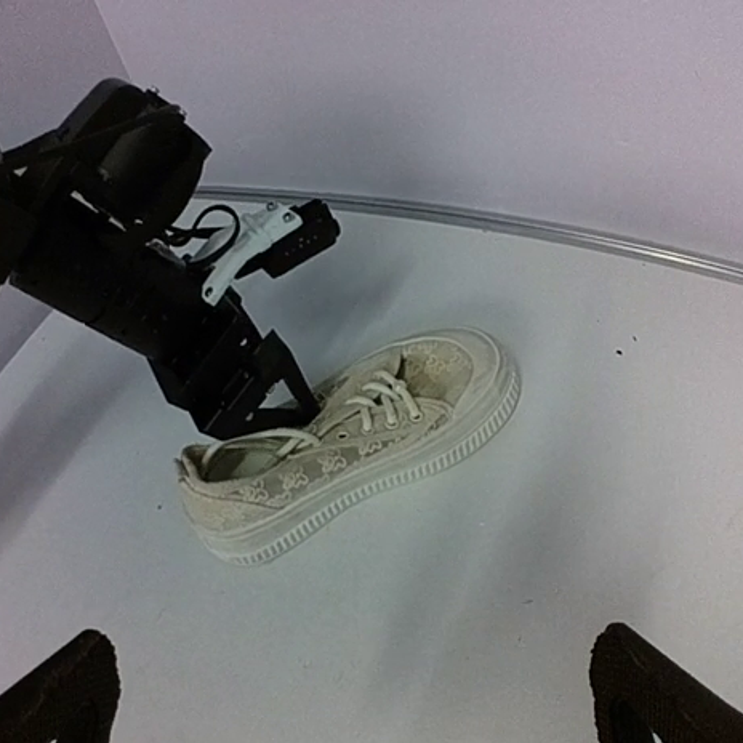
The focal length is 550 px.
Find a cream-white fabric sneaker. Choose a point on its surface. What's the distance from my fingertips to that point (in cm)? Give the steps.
Where the fingertips would meet: pixel (367, 661), depth ≈ 9.4 cm
Cream-white fabric sneaker: pixel (410, 409), depth ≈ 35.4 cm
Ahead = object depth - fingertip depth = 35.4 - 9.4 = 26.0 cm
Right of the fingertips ≈ 3.4 cm
Down from the fingertips ≈ -3.6 cm
Distance = √(ahead² + right² + down²) = √(26.0² + 3.4² + (-3.6)²) = 26.5 cm
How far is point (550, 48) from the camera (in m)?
0.391
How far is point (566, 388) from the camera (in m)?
0.393
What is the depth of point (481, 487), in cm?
36.2
